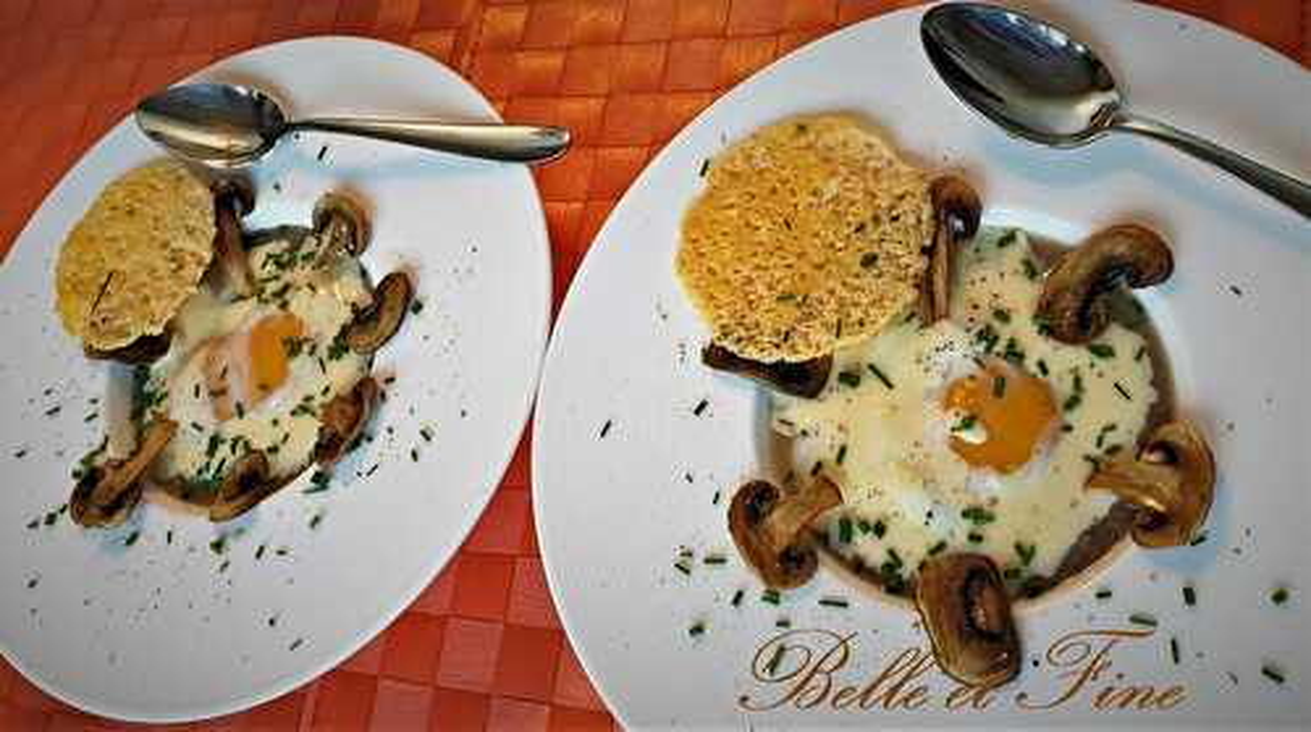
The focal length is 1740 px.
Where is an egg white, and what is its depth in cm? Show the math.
Position in the image: (919, 428)
Opposite edges: (801, 478), (1144, 339)
Apparent span = √((1144 - 801)² + (478 - 339)²) = 370 px
True span ≈ 12.4 cm
Depth = focal length × true span / apparent span = 1740 × 12.4 / 370 = 58.3 cm
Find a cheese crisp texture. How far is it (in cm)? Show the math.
Position in the image: (806, 240)
Opposite edges: (706, 318), (900, 161)
Apparent span = √((900 - 706)² + (318 - 161)²) = 250 px
True span ≈ 8.6 cm
Depth = focal length × true span / apparent span = 1740 × 8.6 / 250 = 59.9 cm
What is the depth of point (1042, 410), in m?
0.572
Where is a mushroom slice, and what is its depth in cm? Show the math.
Position in the image: (945, 242)
Opposite edges: (929, 324), (960, 179)
Apparent span = √((960 - 929)² + (324 - 179)²) = 148 px
True span ≈ 5.0 cm
Depth = focal length × true span / apparent span = 1740 × 5.0 / 148 = 58.8 cm
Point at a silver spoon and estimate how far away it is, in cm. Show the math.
Position in the image: (263, 122)
Opposite edges: (137, 116), (567, 142)
Apparent span = √((567 - 137)² + (142 - 116)²) = 431 px
True span ≈ 17.9 cm
Depth = focal length × true span / apparent span = 1740 × 17.9 / 431 = 72.3 cm
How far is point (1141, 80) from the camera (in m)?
0.573
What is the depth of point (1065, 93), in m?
0.578
